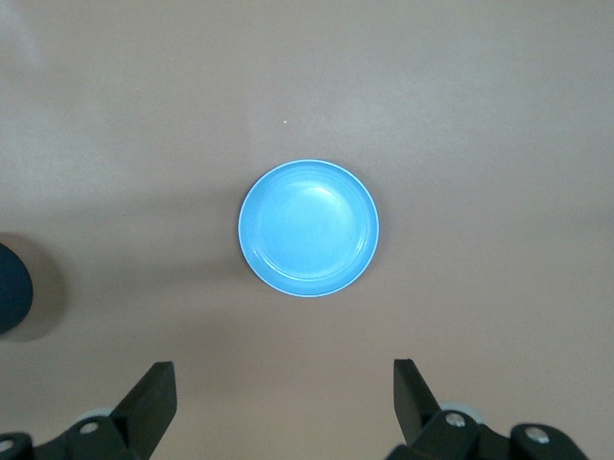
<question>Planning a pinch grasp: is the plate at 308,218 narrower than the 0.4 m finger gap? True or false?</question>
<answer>True.</answer>
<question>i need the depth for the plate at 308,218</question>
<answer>21.0 in.</answer>
